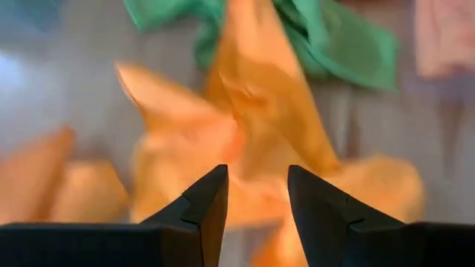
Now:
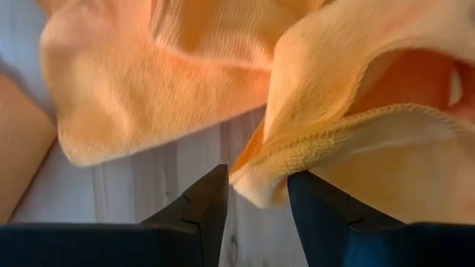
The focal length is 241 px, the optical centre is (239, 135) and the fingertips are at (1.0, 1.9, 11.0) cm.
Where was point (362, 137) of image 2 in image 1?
out of view
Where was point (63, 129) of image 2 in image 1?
[133, 205]
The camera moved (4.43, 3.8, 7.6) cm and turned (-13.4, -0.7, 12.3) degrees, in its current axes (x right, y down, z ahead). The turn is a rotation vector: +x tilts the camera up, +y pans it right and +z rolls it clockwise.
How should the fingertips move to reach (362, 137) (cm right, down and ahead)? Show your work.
Match in image 1: out of view, so can't triangulate
Estimated depth: about 9.8 cm
Right of the camera = (x - centre x) * depth / focal length = (362 - 239) * 9.8 / 241 = 5.0 cm
Down from the camera = (y - centre y) * depth / focal length = (137 - 135) * 9.8 / 241 = 0.1 cm
From the fingertips = (right, down, depth) - fingertips = (5.0, 0.1, 9.8) - (1.0, 1.9, 11.0) = (4.0, -1.8, -1.2) cm
Is that point where the fingertips would close? no
